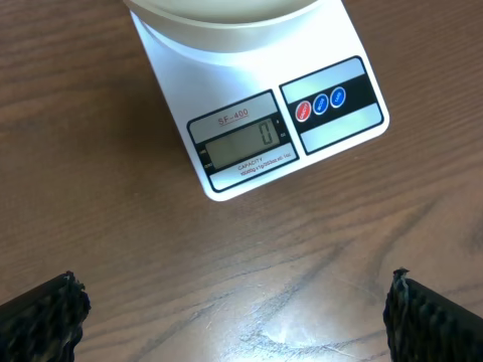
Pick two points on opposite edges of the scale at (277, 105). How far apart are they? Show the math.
True span: about 15.0 cm
Edge pixels: (171, 110), (357, 33)
Span in pixels = sqrt((357 - 171)^2 + (110 - 33)^2) = 201 px
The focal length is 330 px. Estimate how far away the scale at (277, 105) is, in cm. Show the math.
Depth = focal length * true span / span in pixels = 330 * 15.0 / 201 = 24.6 cm
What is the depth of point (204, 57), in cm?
23.1
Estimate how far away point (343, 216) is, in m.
0.251
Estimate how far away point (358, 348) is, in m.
0.242
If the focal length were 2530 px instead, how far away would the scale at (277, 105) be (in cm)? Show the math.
Depth = focal length * true span / span in pixels = 2530 * 15.0 / 201 = 188.8 cm
